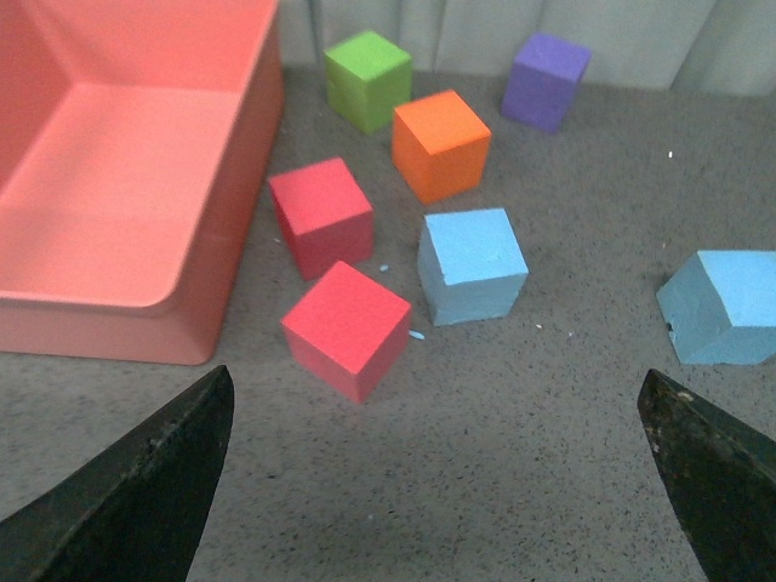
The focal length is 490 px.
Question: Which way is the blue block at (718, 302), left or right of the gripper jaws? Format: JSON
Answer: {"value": "right"}

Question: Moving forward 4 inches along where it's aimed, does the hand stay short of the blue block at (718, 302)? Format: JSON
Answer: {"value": true}

